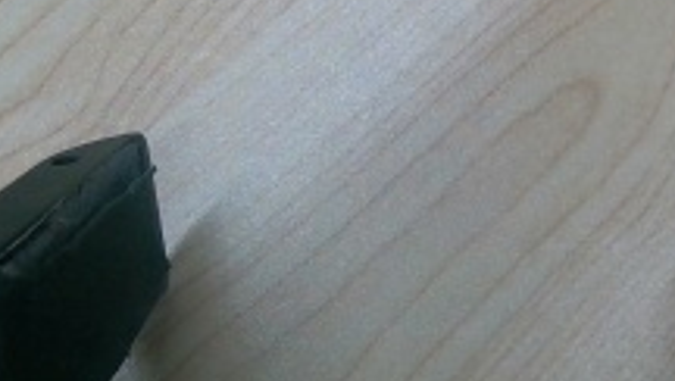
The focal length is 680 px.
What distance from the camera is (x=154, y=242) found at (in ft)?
0.301

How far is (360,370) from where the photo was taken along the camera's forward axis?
0.093 metres

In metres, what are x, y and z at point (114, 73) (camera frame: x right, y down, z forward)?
(-0.036, -0.019, 0.115)

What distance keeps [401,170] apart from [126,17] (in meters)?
0.055

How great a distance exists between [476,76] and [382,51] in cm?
1.6

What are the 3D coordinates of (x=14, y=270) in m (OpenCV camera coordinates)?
(-0.028, 0.007, 0.063)

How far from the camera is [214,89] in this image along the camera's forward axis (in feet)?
0.367

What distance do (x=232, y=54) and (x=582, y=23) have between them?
0.058 m

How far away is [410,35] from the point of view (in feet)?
0.365

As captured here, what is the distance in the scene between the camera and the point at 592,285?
9.2 centimetres

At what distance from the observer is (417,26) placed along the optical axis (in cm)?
11.2

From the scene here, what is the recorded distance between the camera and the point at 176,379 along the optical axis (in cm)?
9.5

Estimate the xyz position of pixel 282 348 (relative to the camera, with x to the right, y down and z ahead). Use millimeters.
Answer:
(-7, 22, 95)

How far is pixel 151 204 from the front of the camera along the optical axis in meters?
0.088

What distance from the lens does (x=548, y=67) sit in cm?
10.6

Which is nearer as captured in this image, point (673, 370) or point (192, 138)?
point (673, 370)

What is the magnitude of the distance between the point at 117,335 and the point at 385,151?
0.150 feet

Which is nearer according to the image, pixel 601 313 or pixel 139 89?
pixel 601 313

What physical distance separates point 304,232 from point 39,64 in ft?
0.177

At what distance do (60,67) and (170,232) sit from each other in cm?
3.6

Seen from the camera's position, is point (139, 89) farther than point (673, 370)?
Yes
